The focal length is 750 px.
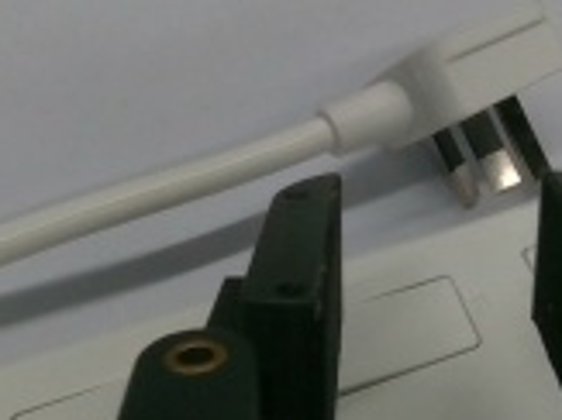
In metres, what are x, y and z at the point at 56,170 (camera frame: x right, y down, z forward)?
(-0.049, -0.009, 0.171)

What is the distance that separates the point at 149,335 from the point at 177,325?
0.011m

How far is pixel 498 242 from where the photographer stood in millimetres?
132

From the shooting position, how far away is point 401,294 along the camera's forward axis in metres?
0.126

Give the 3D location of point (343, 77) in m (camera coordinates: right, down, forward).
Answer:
(0.016, -0.033, 0.184)

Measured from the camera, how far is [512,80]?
0.144 m

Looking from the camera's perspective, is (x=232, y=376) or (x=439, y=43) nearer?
(x=232, y=376)

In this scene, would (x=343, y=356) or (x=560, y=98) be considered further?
(x=560, y=98)

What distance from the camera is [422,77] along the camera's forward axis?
0.144 m

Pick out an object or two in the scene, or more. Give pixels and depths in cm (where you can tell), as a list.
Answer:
- white cable (60, 215)
- white plug (477, 63): 14.2 cm

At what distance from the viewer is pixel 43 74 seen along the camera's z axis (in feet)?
0.606

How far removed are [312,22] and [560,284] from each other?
12.3cm

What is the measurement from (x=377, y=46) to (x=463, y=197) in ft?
0.164

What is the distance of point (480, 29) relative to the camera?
143mm

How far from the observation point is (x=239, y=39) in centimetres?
19.1

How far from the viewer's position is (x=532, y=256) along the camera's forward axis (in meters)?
0.130

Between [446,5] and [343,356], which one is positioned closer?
[343,356]
